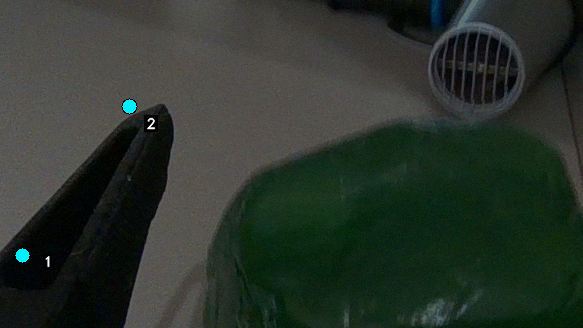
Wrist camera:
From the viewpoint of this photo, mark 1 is 83 mm away.
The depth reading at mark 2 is 272 mm.
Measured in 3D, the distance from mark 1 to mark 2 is 197 mm.
